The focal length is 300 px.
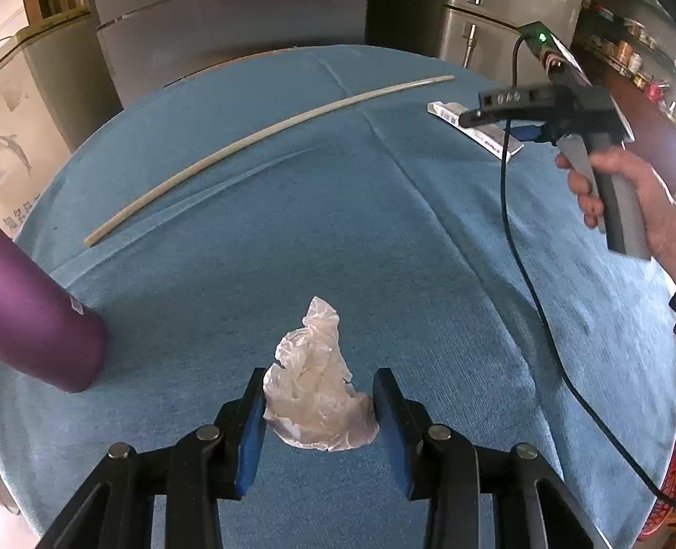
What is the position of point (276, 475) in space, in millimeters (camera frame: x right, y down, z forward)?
(-29, 98, 122)

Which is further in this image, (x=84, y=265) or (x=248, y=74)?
(x=248, y=74)

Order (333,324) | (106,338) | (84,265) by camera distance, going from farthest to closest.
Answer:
(84,265)
(106,338)
(333,324)

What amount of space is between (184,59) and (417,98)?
0.49 meters

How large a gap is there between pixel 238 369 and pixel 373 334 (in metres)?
0.08

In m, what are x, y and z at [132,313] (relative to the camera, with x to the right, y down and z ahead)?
(-0.135, 0.023, 0.163)

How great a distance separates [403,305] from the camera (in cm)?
17.6

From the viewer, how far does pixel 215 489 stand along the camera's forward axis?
0.06m

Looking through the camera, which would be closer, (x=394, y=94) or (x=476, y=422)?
(x=476, y=422)

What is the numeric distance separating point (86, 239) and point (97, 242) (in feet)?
0.05

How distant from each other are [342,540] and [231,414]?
0.317 ft

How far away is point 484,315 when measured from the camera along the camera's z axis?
0.575 feet

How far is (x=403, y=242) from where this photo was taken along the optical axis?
0.662ft

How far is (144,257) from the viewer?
187mm

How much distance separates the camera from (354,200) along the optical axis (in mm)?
221

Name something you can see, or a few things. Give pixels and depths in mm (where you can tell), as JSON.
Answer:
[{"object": "fridge", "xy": [477, 16]}, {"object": "crumpled clear plastic wrapper", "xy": [318, 394]}, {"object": "long thin white stick", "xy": [255, 137], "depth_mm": 262}, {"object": "blue tablecloth", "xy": [271, 218], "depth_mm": 208}, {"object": "black cable", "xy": [524, 274]}]

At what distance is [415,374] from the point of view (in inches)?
6.07

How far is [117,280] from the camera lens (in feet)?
0.58
